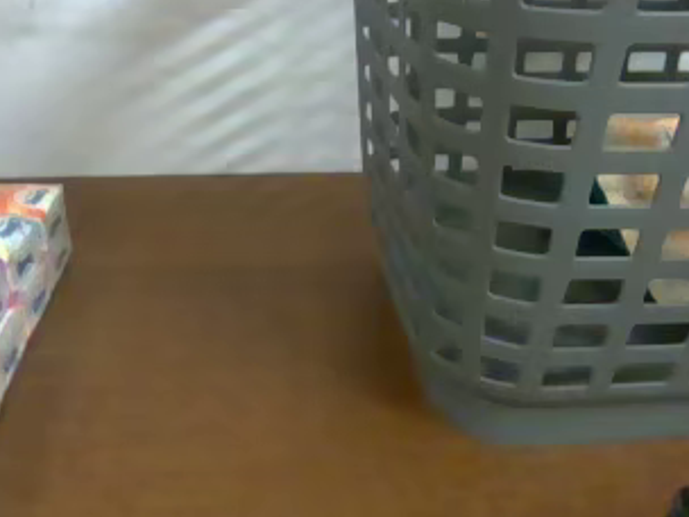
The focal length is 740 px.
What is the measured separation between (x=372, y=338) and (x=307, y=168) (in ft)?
0.80

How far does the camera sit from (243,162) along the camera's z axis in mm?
620

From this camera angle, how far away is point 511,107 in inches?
10.02

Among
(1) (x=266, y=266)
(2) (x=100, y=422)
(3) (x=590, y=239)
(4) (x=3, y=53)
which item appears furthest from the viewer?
(4) (x=3, y=53)

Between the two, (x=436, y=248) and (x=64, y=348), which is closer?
(x=436, y=248)

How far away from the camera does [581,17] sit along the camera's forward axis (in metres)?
0.23

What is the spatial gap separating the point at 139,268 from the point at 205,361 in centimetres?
11.4

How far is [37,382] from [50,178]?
27.7 centimetres

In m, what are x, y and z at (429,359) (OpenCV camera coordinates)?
(0.040, 0.049, 0.360)

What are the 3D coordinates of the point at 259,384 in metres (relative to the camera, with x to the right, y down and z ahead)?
(-0.045, 0.066, 0.385)

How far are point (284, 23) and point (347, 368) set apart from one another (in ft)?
0.97

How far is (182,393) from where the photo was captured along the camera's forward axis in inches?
14.74

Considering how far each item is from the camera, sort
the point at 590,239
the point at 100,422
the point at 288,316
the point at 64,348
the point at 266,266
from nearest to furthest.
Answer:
the point at 590,239, the point at 100,422, the point at 64,348, the point at 288,316, the point at 266,266

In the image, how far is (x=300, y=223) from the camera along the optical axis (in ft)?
1.79

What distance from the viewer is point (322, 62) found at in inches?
23.08

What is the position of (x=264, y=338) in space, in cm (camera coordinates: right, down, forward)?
(-4.7, 4.6, 42.0)

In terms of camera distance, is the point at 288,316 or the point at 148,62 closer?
the point at 288,316

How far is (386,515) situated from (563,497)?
0.08 metres

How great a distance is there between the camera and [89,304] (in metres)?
0.44

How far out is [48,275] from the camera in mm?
434

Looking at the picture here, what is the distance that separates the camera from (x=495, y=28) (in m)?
0.24

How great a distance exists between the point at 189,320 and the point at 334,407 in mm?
112

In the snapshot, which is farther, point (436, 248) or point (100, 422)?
point (100, 422)
